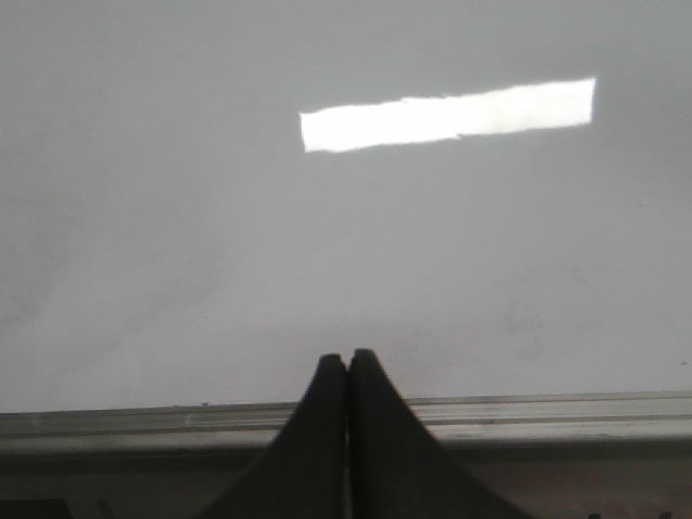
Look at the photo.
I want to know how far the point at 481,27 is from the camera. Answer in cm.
27.4
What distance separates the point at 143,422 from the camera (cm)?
24.3
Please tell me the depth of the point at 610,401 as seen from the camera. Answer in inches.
8.8
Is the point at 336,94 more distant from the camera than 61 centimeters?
No.
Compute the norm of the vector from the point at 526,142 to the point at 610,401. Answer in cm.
12.2
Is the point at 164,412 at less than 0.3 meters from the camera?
Yes.
